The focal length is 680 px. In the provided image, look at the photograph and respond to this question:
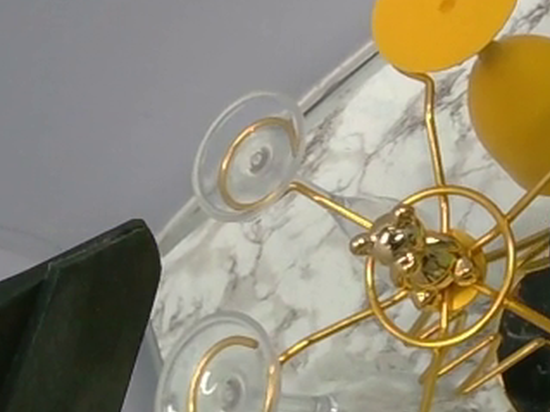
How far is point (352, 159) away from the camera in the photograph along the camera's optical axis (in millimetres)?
686

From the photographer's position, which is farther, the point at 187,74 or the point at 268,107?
the point at 187,74

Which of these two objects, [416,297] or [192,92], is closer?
[416,297]

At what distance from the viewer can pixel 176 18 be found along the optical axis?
24.86 inches

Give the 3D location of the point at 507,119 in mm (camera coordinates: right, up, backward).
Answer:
(124, 46, -345)

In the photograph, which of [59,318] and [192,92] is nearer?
[59,318]

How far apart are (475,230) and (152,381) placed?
39.1 cm

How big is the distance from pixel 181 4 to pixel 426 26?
373 millimetres

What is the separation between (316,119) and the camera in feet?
2.412

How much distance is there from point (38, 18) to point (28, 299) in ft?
1.751

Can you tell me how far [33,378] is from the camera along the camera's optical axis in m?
0.105

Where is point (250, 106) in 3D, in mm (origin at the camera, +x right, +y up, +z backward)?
(-11, 50, -343)

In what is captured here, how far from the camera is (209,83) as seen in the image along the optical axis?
2.303 ft

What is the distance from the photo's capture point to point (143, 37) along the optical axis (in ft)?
2.081

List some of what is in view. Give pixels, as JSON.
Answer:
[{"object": "gold wire wine glass rack", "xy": [423, 250]}]

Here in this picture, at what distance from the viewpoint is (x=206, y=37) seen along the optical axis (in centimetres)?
65.7

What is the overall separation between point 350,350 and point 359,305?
4.1 centimetres

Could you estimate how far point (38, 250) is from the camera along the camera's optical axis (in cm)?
79.1
